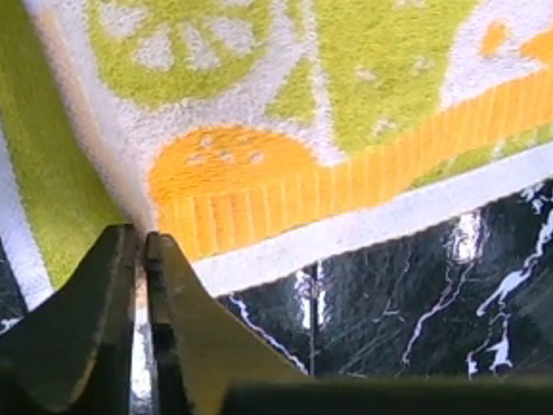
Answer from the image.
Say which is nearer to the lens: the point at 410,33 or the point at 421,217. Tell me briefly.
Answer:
The point at 410,33 is closer.
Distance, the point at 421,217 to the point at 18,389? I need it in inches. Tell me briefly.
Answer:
Roughly 7.2 inches in a straight line.
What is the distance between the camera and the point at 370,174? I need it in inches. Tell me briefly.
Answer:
Estimated at 7.2 inches.
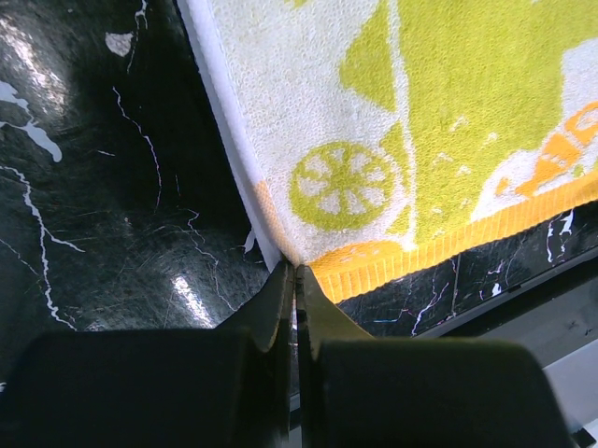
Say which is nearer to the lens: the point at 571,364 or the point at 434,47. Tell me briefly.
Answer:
The point at 434,47 is closer.
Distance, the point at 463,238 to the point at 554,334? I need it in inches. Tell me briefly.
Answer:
Roughly 8.4 inches in a straight line.
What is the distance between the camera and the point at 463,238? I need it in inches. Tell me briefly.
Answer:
Estimated at 6.7 inches.
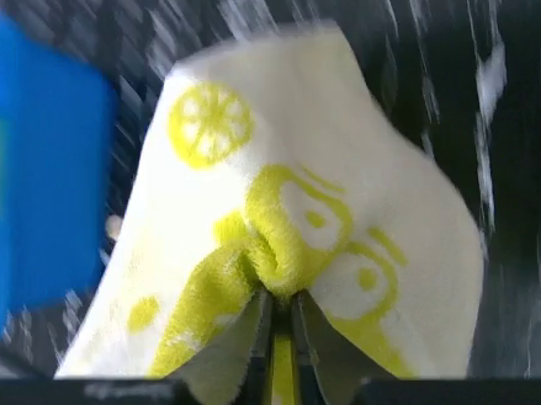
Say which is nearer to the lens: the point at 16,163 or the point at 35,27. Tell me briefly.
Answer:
The point at 16,163 is closer.
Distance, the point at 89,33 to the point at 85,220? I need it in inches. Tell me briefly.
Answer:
Roughly 8.1 inches in a straight line.
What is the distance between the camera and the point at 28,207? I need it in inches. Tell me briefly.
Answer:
Estimated at 18.6 inches.
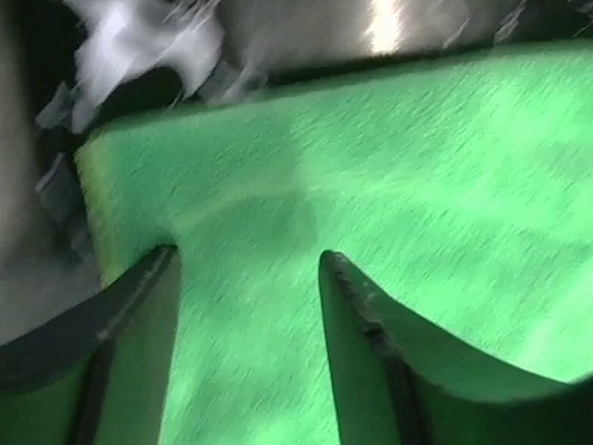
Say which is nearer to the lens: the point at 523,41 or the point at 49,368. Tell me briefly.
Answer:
The point at 49,368 is closer.
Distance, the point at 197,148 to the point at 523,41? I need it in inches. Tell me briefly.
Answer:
Roughly 3.6 inches in a straight line.
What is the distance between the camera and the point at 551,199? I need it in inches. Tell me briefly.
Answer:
Estimated at 7.4 inches.
